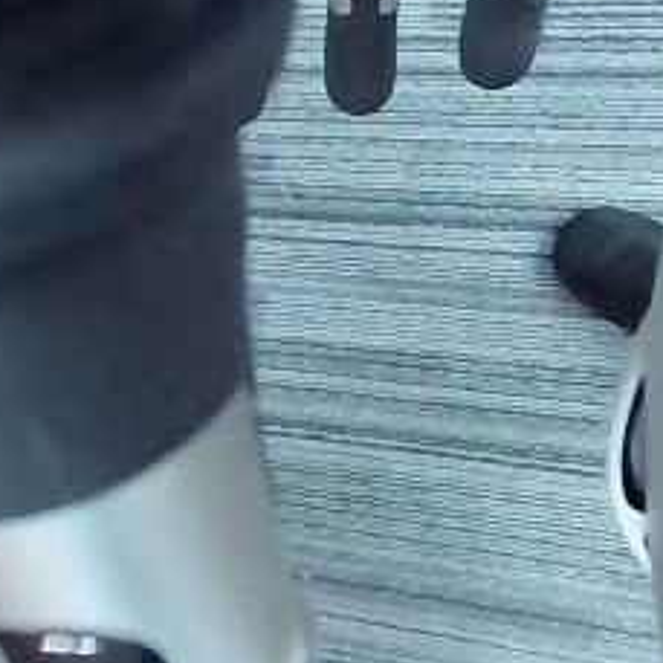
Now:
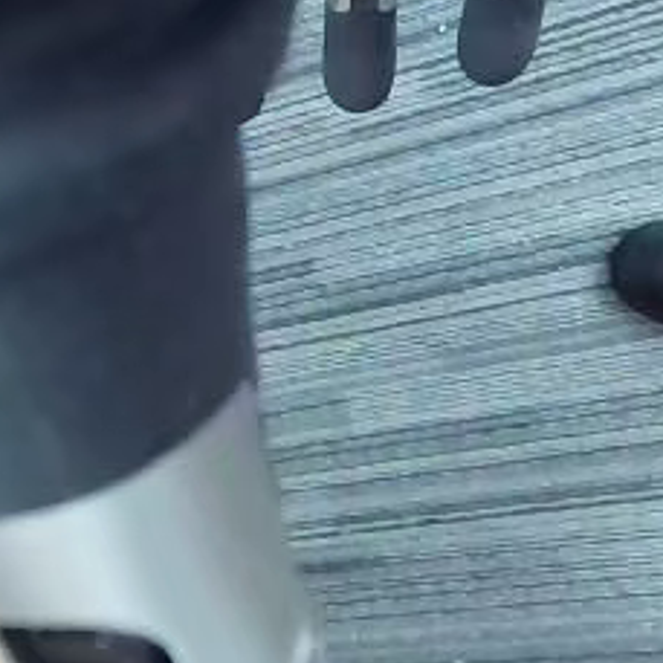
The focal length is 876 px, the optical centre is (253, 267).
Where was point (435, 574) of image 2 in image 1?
[306, 487]
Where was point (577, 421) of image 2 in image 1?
[481, 377]
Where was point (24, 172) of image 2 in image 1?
on the gripper
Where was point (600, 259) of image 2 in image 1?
[549, 229]
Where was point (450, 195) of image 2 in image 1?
[424, 129]
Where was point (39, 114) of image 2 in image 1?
on the gripper
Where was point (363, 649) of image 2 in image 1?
hidden
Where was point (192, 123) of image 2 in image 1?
on the gripper
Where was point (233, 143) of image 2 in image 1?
on the gripper
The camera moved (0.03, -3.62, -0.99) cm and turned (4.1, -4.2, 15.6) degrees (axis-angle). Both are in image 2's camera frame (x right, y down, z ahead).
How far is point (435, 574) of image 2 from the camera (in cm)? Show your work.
Same point in image 1: (306, 487)
Lens distortion: small
Without the rotation = (306, 487) rotated by (-4.1, 4.2, -15.6) degrees = (440, 525)
Disparity in y = 525 - 574 = -49 px
Pixels from centre = 525 - 267 = 258 px
Depth = (focal length * move down - pixels from centre * move ahead) / disparity = (876 * (-3.62) - 258 * (-0.99)) / (-49) = (-3171.12 - (-255.42)) / (-49) = -2915.7 / (-49) = 59.5 cm
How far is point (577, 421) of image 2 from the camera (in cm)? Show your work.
Same point in image 1: (481, 377)
Lens distortion: small
Without the rotation = (481, 377) rotated by (-4.1, 4.2, -15.6) degrees = (583, 367)
Disparity in y = 367 - 421 = -54 px
Pixels from centre = 367 - 267 = 100 px
Depth = (focal length * move down - pixels from centre * move ahead) / disparity = (876 * (-3.62) - 100 * (-0.99)) / (-54) = (-3171.12 - (-99)) / (-54) = -3072.12 / (-54) = 56.9 cm
